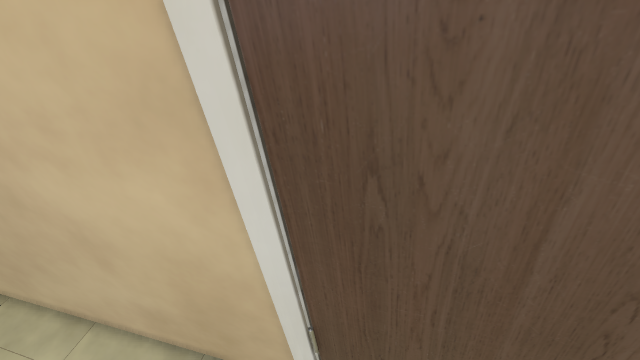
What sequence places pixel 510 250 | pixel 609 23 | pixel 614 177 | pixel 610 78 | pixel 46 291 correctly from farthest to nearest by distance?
pixel 46 291
pixel 510 250
pixel 614 177
pixel 610 78
pixel 609 23

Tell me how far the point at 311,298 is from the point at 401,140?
36.9 centimetres

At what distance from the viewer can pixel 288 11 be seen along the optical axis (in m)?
0.30

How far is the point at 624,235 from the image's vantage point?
33.6 cm

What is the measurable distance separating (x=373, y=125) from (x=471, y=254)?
21.2 centimetres

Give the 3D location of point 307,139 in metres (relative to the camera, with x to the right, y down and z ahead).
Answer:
(-0.014, -0.046, 0.380)

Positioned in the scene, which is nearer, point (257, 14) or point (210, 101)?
point (257, 14)

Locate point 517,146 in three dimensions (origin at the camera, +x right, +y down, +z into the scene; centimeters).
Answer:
(18.5, -3.1, 31.2)

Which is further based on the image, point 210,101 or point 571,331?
point 571,331

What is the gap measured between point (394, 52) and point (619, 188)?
244 millimetres

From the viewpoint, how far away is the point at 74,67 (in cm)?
41.0

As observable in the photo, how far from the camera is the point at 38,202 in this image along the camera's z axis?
0.67 m

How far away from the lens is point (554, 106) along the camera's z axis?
28.2 centimetres

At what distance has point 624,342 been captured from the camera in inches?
16.93

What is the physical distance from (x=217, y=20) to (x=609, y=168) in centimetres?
38.3

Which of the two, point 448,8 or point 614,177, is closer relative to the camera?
point 448,8

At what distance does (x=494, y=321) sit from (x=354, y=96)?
1.285 feet

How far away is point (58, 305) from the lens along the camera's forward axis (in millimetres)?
1083

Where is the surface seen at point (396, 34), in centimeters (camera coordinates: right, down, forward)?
(6.5, -12.4, 28.4)

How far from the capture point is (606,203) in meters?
0.32

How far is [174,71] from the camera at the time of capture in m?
0.37

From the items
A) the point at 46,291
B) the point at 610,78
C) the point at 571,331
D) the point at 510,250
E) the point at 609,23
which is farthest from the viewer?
the point at 46,291

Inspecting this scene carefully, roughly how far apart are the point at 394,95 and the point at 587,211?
226 mm
